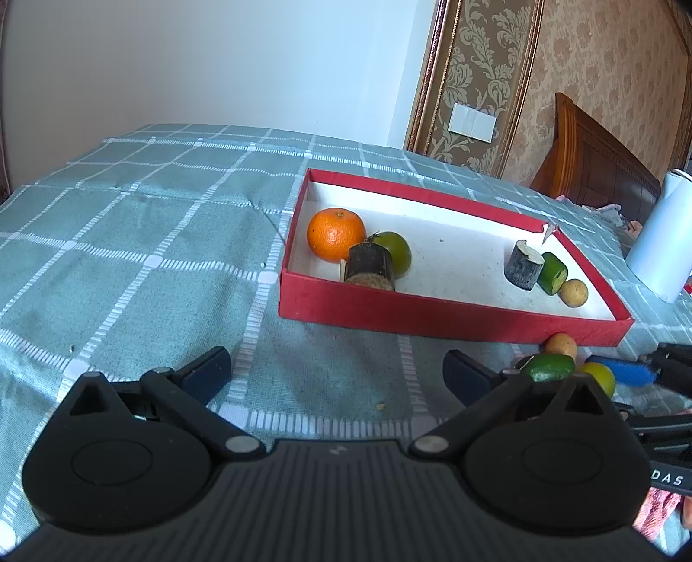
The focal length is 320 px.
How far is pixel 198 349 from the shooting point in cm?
15.6

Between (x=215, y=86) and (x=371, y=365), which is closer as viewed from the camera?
(x=371, y=365)

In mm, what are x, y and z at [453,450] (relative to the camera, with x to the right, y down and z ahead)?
(25, 38, 59)

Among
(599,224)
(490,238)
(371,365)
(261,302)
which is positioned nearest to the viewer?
(371,365)

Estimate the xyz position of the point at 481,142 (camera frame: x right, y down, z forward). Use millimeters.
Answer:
(454, -414, 884)

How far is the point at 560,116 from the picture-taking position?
89.2 centimetres

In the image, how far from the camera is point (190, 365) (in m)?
0.107

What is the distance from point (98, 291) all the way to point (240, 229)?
12.9 centimetres

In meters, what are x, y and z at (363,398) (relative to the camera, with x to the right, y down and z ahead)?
(0.013, 0.062, 0.152)

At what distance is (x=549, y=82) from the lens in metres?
0.851

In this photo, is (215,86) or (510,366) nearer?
(510,366)

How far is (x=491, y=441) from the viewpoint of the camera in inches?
2.23

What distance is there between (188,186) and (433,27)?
0.757 metres

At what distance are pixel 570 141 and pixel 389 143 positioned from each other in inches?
28.87

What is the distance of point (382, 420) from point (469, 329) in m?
0.087

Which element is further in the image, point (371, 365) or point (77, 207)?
point (77, 207)

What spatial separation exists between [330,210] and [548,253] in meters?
0.224

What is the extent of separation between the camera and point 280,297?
0.177 m

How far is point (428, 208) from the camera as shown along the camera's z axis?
33.9 cm

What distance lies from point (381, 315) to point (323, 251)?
71 mm

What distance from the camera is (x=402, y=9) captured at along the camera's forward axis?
66.5cm

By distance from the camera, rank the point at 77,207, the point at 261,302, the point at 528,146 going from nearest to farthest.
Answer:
the point at 261,302, the point at 77,207, the point at 528,146

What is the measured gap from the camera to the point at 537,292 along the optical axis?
0.885 ft
